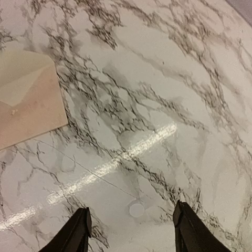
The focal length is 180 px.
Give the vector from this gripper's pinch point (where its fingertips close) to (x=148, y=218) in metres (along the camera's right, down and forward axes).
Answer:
(0.030, 0.077, 0.135)

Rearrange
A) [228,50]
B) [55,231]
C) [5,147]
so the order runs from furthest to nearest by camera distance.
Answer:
[228,50] > [5,147] > [55,231]

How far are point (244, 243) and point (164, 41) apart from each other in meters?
0.378

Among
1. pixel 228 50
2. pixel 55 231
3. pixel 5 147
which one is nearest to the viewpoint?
pixel 55 231

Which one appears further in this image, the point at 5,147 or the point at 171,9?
the point at 171,9

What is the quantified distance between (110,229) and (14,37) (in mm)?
393

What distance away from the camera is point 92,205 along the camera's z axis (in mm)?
232

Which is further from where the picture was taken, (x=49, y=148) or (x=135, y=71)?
(x=135, y=71)

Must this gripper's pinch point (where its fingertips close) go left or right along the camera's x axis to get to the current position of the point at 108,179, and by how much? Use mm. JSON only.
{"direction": "left", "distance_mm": 25}

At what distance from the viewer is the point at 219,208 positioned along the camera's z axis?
0.759ft

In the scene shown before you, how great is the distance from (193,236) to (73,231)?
0.174 feet

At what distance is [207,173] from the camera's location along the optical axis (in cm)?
24.3

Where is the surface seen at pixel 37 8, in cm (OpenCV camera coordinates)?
(-19.6, -25.9, 31.0)

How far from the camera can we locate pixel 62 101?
0.856 ft

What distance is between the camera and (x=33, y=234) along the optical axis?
0.219 metres

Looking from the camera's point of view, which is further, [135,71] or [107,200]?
[135,71]

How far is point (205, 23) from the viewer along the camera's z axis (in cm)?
30.2

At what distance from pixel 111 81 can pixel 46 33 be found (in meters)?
0.171

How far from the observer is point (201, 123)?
10.18 inches

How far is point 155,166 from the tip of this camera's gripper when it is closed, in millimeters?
156

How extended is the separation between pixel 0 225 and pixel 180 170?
0.304 metres

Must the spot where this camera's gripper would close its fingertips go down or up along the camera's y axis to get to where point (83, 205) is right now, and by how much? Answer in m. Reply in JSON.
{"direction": "down", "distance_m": 0.060}

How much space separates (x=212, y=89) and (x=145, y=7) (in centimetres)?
20.8

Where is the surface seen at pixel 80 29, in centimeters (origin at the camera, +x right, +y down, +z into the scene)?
(-8.4, -17.8, 29.3)

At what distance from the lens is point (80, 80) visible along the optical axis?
271 mm

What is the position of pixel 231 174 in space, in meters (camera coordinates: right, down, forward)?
(0.164, 0.076, 0.242)

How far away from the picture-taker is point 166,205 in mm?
233
